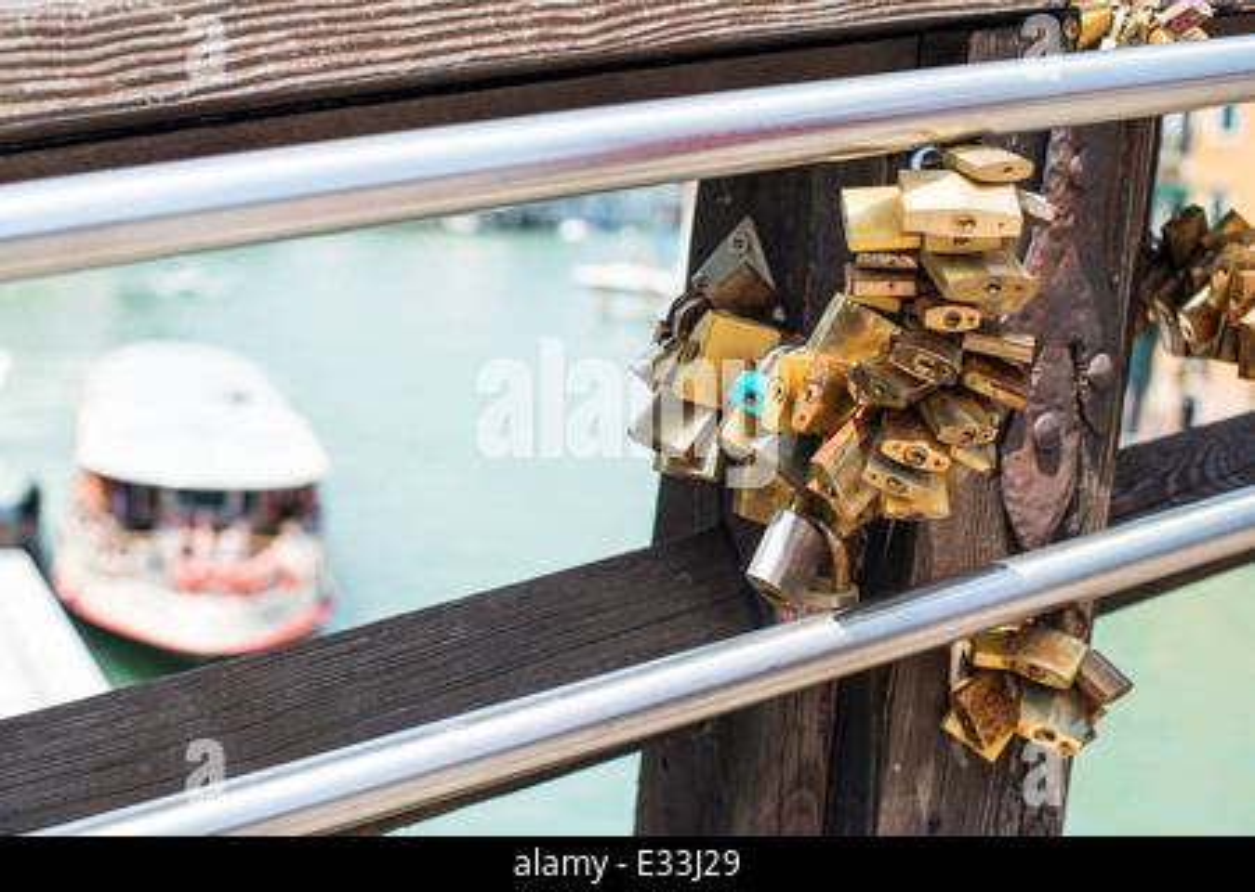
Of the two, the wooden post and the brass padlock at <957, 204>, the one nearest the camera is the brass padlock.
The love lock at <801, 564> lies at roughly 81.5 cm from the camera.
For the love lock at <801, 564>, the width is 4.0 cm.
